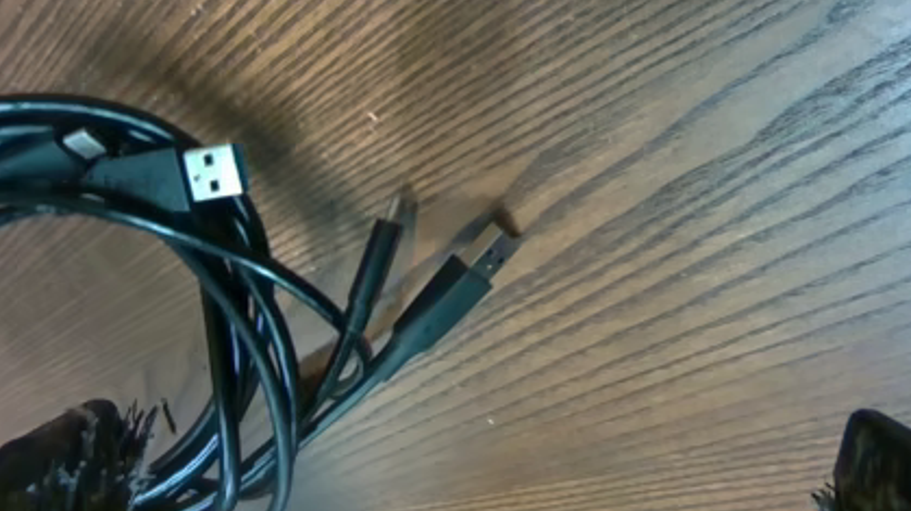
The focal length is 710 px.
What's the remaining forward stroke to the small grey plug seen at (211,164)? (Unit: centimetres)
7.7 cm
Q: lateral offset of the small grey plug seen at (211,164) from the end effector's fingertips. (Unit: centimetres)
left: 6.6 cm
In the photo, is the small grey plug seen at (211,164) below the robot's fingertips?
no
